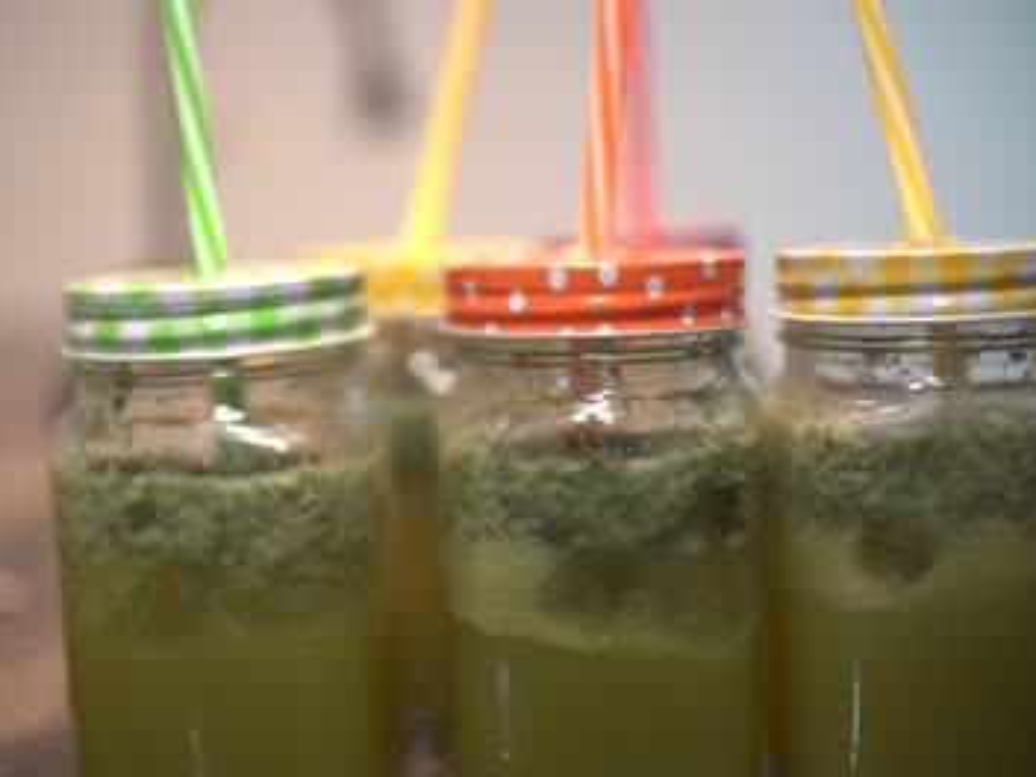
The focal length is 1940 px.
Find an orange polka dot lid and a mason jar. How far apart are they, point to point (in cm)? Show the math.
Orange polka dot lid: pixel (595, 292), depth ≈ 45.2 cm
Mason jar: pixel (407, 484), depth ≈ 55.1 cm
Difference across the image ≈ 6.6 cm
Depth difference = 55.1 − 45.2 = 9.9 cm
Total distance = √(difference across the image² + depth difference²) = √(6.6² + 9.9²) = 11.9 cm
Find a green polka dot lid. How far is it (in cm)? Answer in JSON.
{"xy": [213, 313], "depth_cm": 46.0}
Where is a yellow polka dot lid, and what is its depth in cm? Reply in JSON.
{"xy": [407, 272], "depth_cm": 54.6}
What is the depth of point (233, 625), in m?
0.47
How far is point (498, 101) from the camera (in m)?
0.64
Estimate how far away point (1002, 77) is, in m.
0.56
